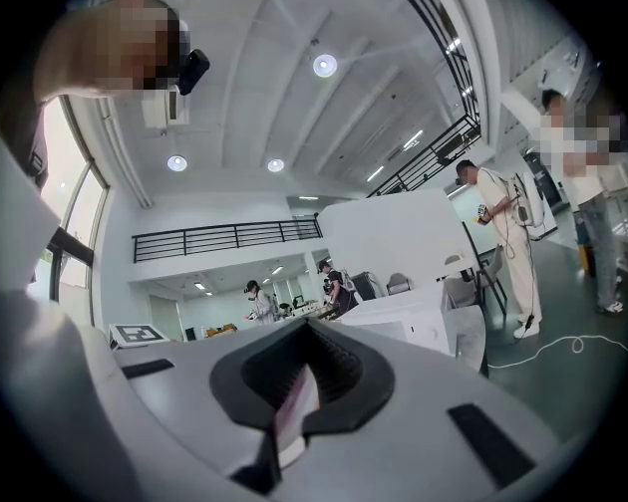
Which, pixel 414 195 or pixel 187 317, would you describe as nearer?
pixel 414 195

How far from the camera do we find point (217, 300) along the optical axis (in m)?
5.784

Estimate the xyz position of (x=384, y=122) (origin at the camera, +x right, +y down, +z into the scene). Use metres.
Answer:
(2.695, -4.885, 4.366)

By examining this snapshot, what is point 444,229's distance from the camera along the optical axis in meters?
2.432

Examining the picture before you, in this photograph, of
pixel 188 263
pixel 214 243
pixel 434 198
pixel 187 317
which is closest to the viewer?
pixel 434 198

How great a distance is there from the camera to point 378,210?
364.9 centimetres

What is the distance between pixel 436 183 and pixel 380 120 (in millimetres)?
3336

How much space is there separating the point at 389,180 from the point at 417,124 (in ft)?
8.940

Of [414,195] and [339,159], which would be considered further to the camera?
[339,159]

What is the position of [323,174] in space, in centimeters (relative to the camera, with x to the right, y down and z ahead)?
(45.6, -360.0, 664.7)

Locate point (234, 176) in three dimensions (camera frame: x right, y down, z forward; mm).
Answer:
(-2937, -2759, 4864)

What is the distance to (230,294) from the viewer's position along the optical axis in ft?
19.738

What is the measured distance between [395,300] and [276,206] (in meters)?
5.505

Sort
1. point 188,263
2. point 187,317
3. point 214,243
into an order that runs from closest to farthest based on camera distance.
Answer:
point 188,263 → point 214,243 → point 187,317

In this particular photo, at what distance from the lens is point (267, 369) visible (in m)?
0.067

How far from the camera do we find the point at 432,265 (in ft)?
8.759

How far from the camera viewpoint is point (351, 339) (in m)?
0.079

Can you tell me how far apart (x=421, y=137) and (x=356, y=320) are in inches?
295.45

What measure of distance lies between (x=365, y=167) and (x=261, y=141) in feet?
15.841

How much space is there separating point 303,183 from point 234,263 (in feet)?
14.345

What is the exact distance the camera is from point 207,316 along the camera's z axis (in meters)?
5.375

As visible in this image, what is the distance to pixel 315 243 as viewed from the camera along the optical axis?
5.652 metres

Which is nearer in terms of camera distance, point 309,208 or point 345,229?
point 345,229
